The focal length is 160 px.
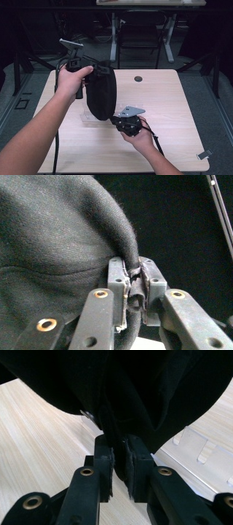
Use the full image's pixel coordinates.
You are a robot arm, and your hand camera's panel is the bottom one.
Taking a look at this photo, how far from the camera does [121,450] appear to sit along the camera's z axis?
92mm

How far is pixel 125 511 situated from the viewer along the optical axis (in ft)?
0.650

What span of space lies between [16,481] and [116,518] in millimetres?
149

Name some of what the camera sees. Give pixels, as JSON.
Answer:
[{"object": "clear stand", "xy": [210, 448]}]

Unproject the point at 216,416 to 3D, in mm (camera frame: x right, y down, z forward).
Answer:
(190, -40, 322)

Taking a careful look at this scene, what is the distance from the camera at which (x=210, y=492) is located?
21.7 centimetres

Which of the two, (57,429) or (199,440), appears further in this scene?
(57,429)

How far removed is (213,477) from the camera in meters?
0.210

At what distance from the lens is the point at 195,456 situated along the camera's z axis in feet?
0.703

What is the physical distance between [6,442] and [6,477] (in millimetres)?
72

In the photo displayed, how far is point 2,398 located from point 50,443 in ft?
0.629

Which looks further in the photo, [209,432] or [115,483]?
[209,432]

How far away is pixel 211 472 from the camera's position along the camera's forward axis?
8.20 inches

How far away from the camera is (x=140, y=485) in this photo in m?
0.081

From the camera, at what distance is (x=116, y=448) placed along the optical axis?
0.297 ft

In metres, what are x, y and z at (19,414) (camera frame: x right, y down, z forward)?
(-0.198, -0.047, 0.303)

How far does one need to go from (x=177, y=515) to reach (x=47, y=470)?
216mm

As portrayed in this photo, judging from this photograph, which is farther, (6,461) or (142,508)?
(6,461)
